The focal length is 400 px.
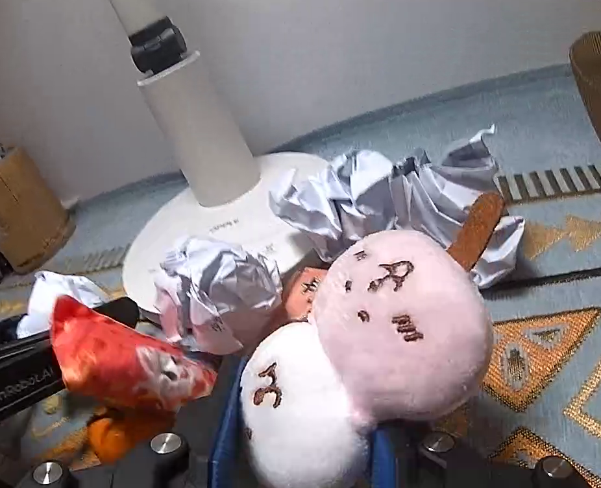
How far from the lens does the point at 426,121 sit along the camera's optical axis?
0.280m

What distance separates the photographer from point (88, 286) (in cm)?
20.4

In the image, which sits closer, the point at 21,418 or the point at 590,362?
the point at 590,362

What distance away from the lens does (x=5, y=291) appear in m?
0.357

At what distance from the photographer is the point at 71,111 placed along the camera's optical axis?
0.334 meters

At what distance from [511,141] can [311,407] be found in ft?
0.774

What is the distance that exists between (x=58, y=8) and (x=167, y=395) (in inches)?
13.23

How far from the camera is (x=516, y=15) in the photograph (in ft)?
0.730

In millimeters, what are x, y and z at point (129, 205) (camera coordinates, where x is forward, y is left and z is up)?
(380, 172, 40)

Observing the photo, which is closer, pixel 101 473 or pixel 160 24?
pixel 101 473

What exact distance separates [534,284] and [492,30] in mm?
189

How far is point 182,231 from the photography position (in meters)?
0.270

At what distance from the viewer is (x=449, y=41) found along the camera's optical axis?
0.248m

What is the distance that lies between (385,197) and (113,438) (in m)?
0.149

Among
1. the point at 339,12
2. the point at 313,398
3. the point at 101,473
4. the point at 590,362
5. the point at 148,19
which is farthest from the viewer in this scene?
the point at 339,12

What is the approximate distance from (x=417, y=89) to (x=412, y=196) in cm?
15.9

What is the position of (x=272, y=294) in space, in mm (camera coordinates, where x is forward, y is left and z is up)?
(158, 11, -20)

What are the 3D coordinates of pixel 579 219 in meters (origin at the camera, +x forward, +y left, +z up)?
(0.177, -0.149, 0.014)

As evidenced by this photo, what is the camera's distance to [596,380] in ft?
0.385

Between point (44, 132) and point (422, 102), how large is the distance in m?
0.372

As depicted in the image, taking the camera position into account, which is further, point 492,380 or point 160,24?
point 160,24

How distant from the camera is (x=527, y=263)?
0.172 metres

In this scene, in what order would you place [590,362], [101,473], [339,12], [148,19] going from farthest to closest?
[339,12], [148,19], [590,362], [101,473]
